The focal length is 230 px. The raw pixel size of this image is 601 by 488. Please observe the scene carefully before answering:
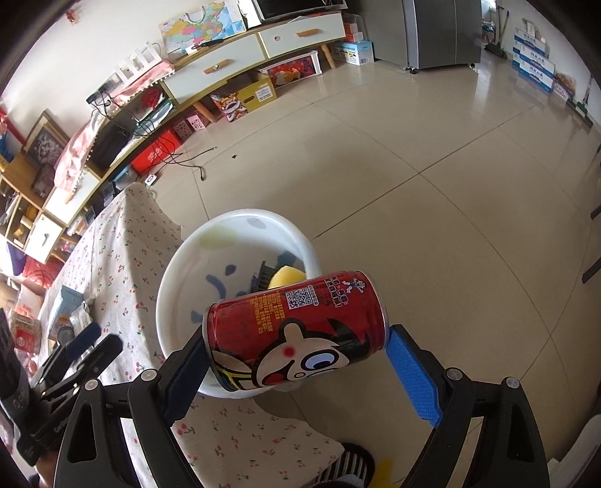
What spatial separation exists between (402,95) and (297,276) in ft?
3.368

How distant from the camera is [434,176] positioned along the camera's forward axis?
55.0 cm

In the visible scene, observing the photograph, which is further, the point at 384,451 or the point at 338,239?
the point at 338,239

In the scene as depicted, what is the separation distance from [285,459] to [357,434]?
237 mm

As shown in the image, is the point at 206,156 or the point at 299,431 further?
the point at 206,156

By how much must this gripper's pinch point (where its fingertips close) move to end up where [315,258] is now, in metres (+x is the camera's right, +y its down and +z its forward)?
(0.010, -0.042, 0.059)

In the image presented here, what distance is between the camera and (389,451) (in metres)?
0.332

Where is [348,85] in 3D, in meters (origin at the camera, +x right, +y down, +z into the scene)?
(0.222, -0.866, 0.853)

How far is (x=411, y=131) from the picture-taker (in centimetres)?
63.7

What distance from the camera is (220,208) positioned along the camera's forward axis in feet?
2.245

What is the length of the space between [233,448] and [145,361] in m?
0.133

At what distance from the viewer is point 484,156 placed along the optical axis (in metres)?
0.534

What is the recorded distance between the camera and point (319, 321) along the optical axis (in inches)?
3.89

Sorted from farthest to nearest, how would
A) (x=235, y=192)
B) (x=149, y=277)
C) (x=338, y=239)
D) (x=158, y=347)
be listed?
(x=235, y=192)
(x=338, y=239)
(x=149, y=277)
(x=158, y=347)

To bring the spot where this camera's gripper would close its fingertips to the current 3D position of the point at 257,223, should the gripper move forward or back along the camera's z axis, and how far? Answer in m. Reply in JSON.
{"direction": "forward", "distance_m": 0.110}

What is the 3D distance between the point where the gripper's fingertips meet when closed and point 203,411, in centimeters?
16.8

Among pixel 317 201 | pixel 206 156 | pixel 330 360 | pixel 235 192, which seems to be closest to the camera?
pixel 330 360

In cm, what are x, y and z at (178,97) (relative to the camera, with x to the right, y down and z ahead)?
(-55.7, -75.4, 73.2)

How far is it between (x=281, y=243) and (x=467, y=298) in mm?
430

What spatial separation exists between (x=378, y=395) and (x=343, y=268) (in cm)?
28.7

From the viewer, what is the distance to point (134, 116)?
0.724 meters

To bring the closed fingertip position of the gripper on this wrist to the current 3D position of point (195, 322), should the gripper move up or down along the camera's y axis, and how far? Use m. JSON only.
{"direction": "down", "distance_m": 0.037}

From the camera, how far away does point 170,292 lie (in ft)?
0.771

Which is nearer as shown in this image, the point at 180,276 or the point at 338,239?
the point at 180,276

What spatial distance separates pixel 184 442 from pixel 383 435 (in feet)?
1.266

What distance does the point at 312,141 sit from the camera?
71.1cm

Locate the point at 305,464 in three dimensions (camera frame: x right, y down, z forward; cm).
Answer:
(0.4, 24.3, 20.4)
